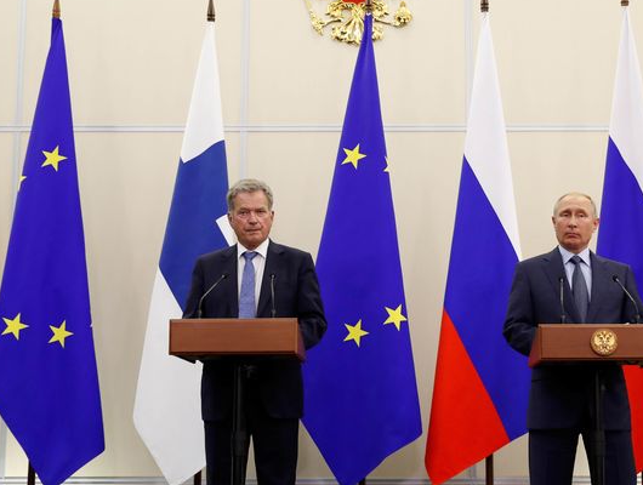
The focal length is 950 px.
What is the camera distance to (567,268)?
325 cm

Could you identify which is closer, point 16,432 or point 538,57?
point 16,432

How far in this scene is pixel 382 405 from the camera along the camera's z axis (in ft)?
13.6

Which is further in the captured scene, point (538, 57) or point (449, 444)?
point (538, 57)

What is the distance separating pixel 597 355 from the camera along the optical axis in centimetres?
271

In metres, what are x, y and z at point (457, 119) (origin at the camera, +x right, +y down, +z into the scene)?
(0.70, -0.63, 4.86)

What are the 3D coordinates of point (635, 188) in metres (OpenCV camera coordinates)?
(1.40, -0.24, 4.21)

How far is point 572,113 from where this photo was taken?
4.83 m

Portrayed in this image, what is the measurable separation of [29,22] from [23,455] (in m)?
2.21

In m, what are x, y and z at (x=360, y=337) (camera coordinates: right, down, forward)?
(0.17, 0.42, 4.20)

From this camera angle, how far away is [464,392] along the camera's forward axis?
4126 millimetres

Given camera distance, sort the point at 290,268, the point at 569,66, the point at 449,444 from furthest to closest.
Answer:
the point at 569,66 > the point at 449,444 > the point at 290,268

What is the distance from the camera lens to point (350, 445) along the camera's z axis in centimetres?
413

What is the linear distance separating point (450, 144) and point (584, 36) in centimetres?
90

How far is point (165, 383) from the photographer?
4238 millimetres

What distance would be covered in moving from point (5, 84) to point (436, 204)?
2.29 m

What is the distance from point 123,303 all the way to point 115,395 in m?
0.46

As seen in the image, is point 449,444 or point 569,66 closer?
point 449,444

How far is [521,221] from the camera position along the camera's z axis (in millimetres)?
4741

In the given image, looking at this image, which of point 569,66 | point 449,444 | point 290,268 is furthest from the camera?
point 569,66

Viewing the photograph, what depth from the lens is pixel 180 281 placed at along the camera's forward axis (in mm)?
4289

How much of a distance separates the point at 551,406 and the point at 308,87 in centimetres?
239

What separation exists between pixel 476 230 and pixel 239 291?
4.74 ft
